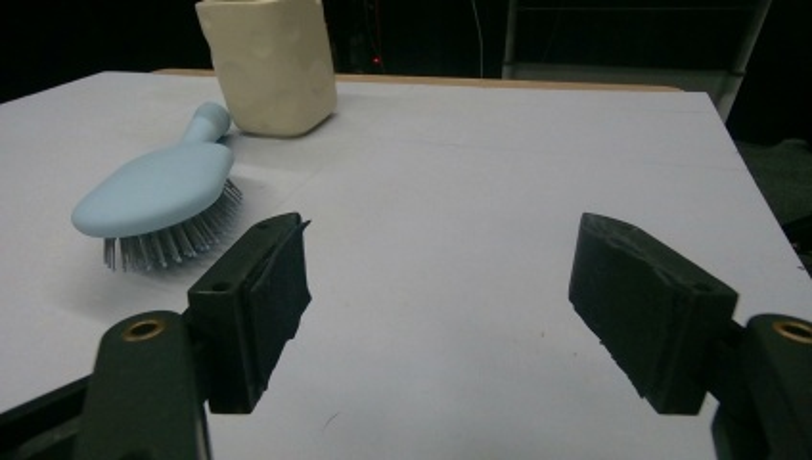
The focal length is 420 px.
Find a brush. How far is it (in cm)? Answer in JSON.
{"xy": [159, 209], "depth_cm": 20.0}
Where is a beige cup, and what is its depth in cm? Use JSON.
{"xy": [267, 33], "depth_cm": 30.6}
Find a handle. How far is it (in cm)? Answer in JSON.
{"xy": [209, 123], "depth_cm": 33.4}
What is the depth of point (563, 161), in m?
0.29
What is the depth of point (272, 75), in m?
0.32
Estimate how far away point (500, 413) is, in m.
0.14
